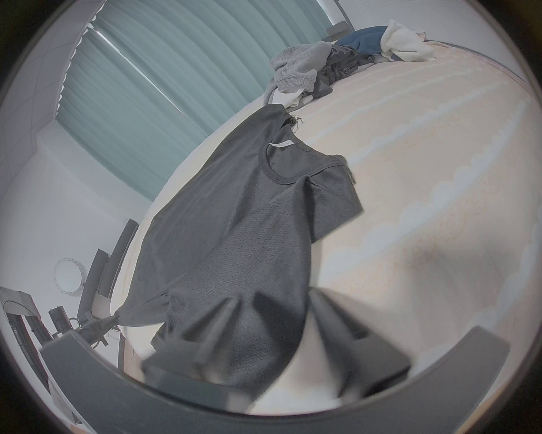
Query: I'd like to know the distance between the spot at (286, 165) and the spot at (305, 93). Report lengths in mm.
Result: 219 millimetres
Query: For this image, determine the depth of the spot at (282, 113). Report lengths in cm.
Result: 23.7 centimetres
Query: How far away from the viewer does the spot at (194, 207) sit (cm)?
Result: 26.8 centimetres
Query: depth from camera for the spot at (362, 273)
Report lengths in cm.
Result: 7.3 centimetres
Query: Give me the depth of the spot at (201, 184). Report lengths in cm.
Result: 31.3 centimetres
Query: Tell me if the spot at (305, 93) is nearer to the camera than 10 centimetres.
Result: no
